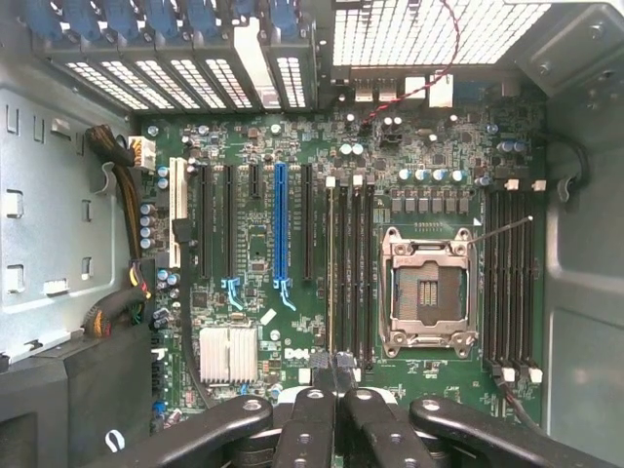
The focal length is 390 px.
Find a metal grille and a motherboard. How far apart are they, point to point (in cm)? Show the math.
Metal grille: pixel (388, 31), depth ≈ 22.1 cm
Motherboard: pixel (341, 224), depth ≈ 30.3 cm
Gap in the image plane ≈ 11.1 cm
Depth gap = 30.3 - 22.1 = 8.2 cm
Total distance = √(gap in the image plane² + depth gap²) = √(11.1² + 8.2²) = 13.8 cm
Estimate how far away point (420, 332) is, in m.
0.30
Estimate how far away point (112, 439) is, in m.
0.22
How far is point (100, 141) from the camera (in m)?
0.24
